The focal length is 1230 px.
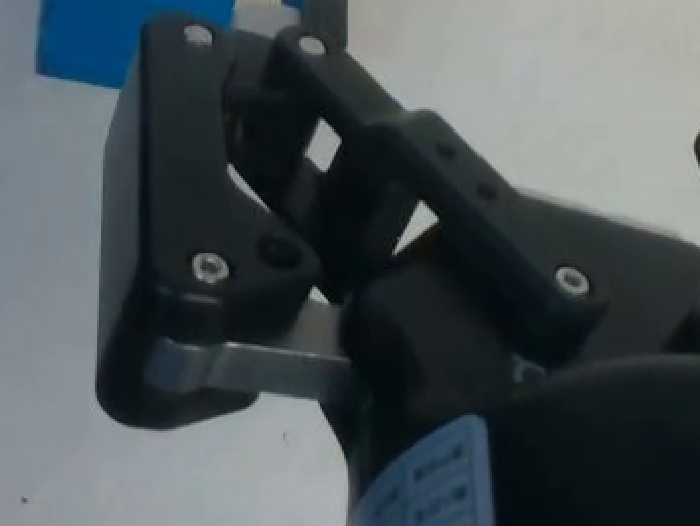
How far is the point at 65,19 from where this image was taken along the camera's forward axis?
0.330 meters

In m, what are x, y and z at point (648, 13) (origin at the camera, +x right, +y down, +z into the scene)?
(0.109, -0.092, 0.446)

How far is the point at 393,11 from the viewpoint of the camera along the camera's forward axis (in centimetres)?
44.2

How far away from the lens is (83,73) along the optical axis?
0.341 metres

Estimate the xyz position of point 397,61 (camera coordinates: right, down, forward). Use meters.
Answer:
(0.018, -0.075, 0.455)

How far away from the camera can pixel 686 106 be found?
1.551 ft

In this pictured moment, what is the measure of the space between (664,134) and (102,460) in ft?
0.991

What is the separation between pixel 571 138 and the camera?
0.481m

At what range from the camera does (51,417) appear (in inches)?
22.55

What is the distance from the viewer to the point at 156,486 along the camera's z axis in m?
0.606

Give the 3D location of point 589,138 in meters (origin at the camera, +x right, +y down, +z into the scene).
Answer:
(0.095, -0.049, 0.481)

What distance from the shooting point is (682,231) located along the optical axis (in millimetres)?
512

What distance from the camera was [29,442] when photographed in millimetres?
582

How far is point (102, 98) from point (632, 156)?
0.208m

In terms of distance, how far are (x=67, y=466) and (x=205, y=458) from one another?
6.5 centimetres

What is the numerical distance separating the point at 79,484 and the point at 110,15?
33.0 centimetres
